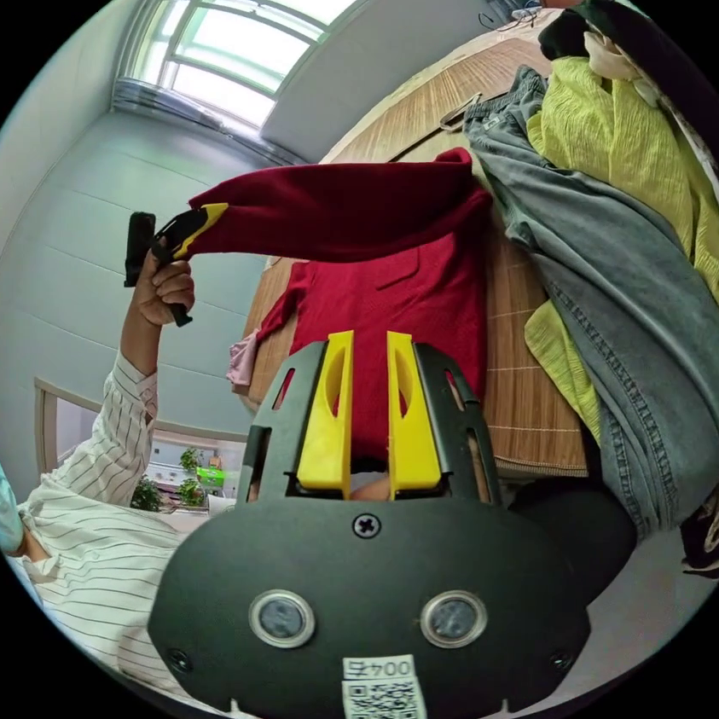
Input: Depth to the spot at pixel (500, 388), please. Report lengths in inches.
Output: Around 10.0in
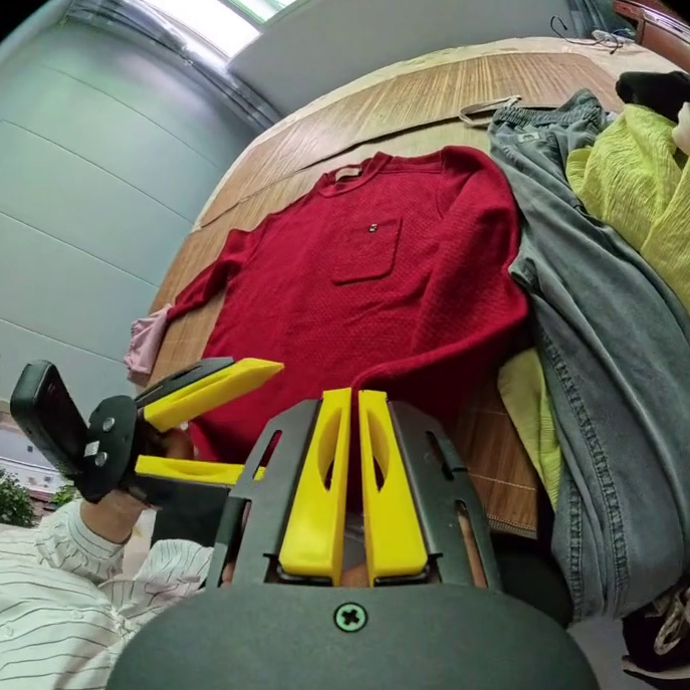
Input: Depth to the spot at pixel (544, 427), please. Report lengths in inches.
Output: Around 8.5in
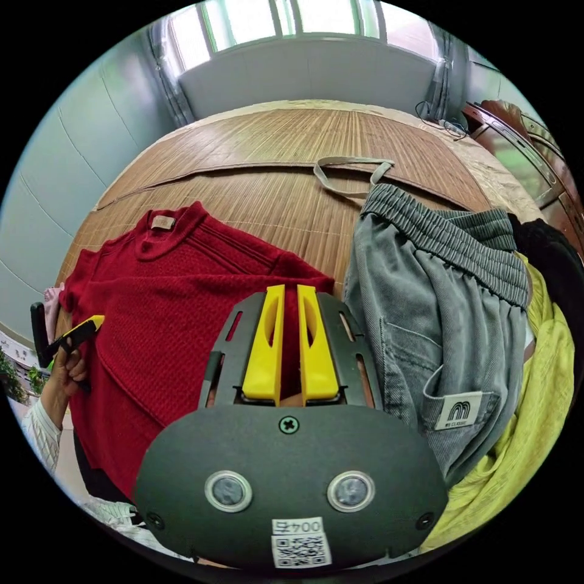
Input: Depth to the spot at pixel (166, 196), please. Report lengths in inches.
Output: Around 11.9in
